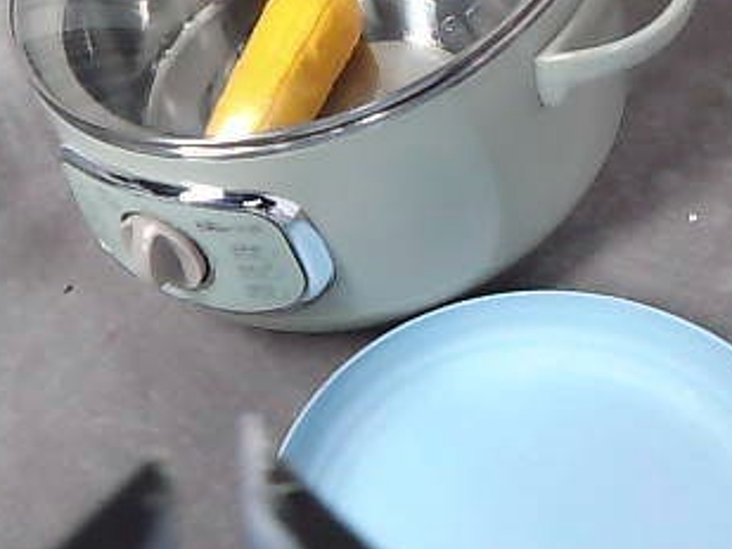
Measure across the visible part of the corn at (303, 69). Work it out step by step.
Actual span ≈ 4.4 cm
Edge pixels: (248, 42), (335, 86)
Span in the image = sqrt((335 - 248)^2 + (86 - 42)^2) = 97 px
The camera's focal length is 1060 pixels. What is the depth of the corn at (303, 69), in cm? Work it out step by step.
Depth = focal length * actual span / span in the image = 1060 * 4.4 / 97 = 48.1 cm
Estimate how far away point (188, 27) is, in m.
0.518
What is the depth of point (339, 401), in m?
0.430
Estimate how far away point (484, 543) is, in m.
0.392
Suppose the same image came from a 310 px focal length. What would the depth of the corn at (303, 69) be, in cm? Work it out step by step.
Depth = focal length * actual span / span in the image = 310 * 4.4 / 97 = 14.1 cm
